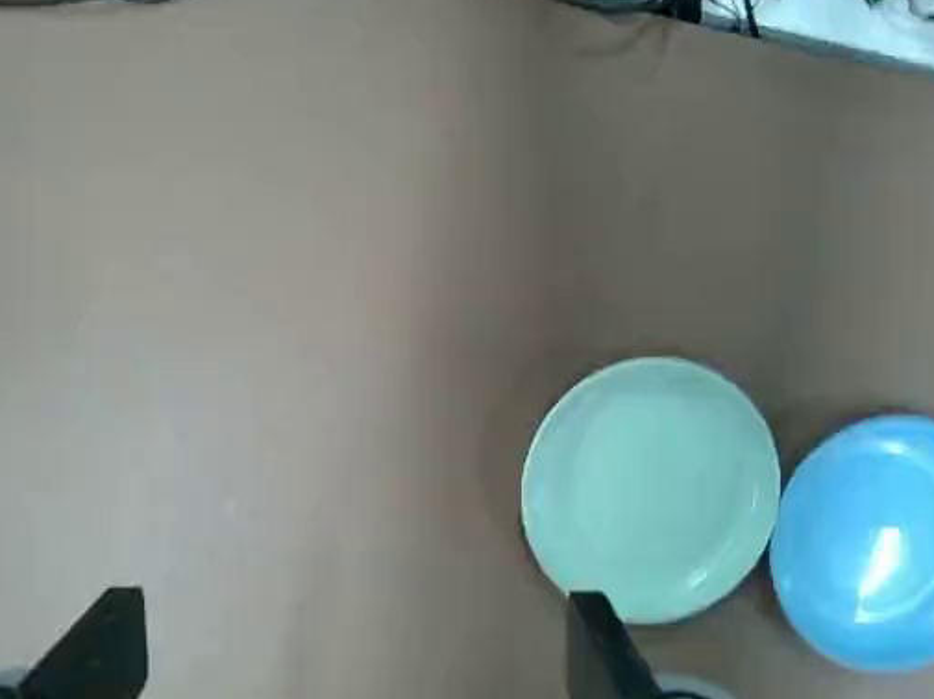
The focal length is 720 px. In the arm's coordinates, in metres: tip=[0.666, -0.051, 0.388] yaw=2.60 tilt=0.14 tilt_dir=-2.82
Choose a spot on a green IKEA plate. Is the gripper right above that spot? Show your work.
Green IKEA plate: at (651, 474)
Where the gripper would land: (351, 424)
Gap right in the image ≈ 0.230 m
Gap up in the image ≈ -0.041 m
Image right, in the arm's axes = (cos(yaw), sin(yaw)) = (cos(2.60), sin(2.60)) = (-0.857, 0.516)
Image up, in the arm's axes = (-sin(yaw), cos(yaw)) = (-0.516, -0.857)
Move = gap right × image right + gap up × image up = 0.230 × (-0.857, 0.516) + (-0.041) × (-0.516, -0.857) = (-0.176, 0.154) m
New position = tip + move = (0.666, -0.051) + (-0.176, 0.154) = (0.490, 0.103) m
Length of the move = √((-0.176)² + 0.154²) = 0.234 m
Lined up (within 0.02 m)? 0.234 ≥ 0.02, so no
